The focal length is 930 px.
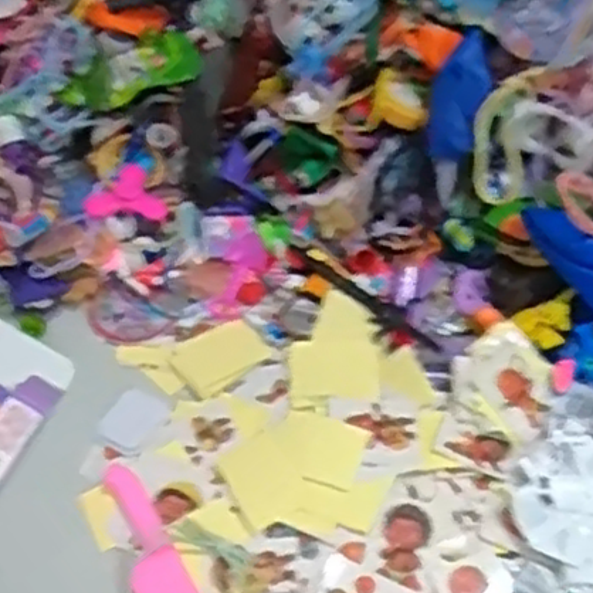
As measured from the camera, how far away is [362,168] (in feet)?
1.58

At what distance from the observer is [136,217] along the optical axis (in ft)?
1.59

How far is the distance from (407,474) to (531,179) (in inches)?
6.45

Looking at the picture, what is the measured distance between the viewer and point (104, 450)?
1.363 feet

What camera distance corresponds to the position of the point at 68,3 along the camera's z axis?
551 mm

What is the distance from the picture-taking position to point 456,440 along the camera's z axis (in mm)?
413

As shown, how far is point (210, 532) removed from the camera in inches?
15.28

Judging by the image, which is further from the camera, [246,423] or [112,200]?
[112,200]

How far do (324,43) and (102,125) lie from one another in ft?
0.40

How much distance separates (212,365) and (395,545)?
12.5cm

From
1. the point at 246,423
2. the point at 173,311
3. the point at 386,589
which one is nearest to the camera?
the point at 386,589

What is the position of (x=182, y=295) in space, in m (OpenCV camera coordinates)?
(-0.058, 0.000, 0.477)

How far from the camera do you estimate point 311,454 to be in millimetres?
404

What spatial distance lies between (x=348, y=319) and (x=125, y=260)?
0.12 meters

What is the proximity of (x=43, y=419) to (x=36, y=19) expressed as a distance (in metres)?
0.24

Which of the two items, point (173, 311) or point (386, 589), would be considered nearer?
point (386, 589)

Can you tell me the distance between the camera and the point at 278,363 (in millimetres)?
444

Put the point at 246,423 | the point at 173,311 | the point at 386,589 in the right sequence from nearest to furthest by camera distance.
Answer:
1. the point at 386,589
2. the point at 246,423
3. the point at 173,311

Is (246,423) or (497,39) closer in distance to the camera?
(246,423)

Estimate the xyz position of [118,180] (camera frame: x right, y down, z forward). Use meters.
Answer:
(-0.092, -0.059, 0.488)

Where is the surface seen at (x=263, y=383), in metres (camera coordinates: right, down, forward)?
(-0.016, 0.041, 0.437)

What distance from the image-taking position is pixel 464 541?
0.39 meters
